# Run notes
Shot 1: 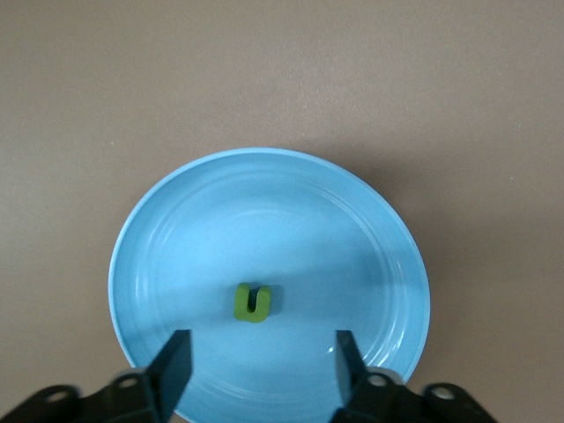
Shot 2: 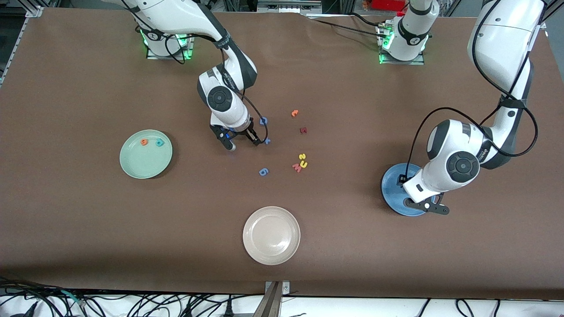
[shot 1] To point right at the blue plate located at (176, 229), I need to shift 6 cm to the left and 5 cm up.
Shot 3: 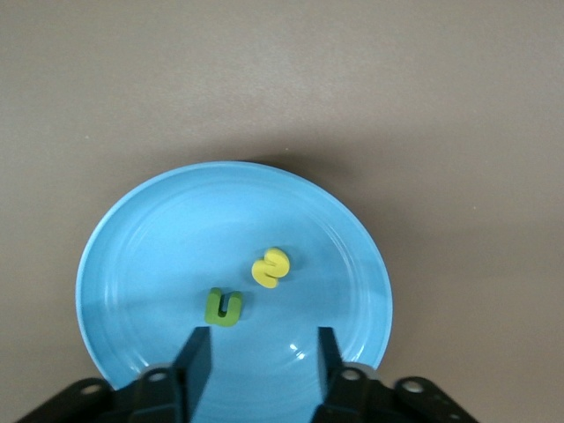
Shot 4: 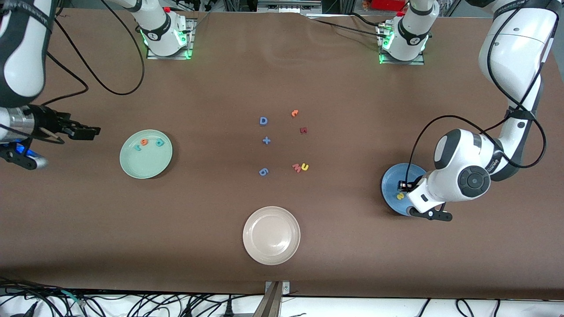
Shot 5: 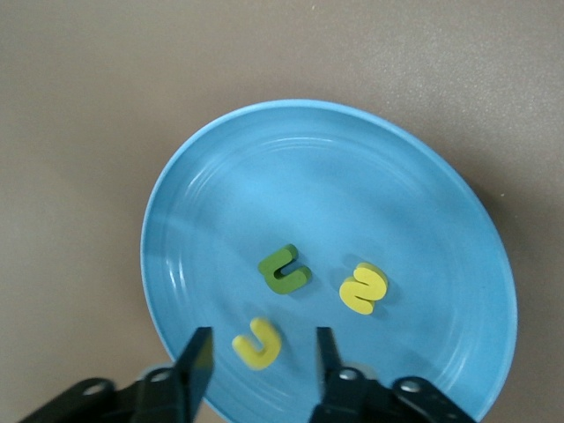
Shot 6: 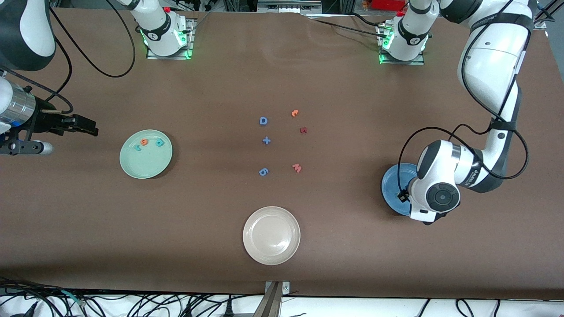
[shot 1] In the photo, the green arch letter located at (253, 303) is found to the left of the gripper.
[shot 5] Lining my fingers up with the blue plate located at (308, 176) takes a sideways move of 2 cm to the right.
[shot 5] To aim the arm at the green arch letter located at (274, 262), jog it 0 cm to the right and 3 cm up.
